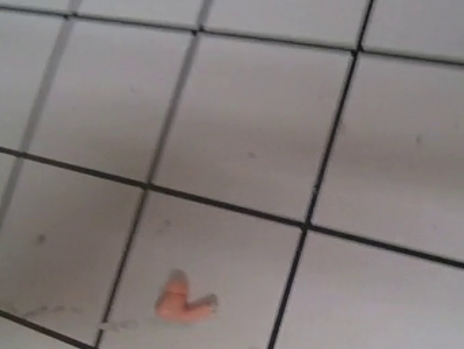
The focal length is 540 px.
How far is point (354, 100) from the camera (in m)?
0.288
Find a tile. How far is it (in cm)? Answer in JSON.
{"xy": [253, 120], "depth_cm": 30.4}
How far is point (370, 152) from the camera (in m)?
0.280
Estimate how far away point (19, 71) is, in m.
0.368
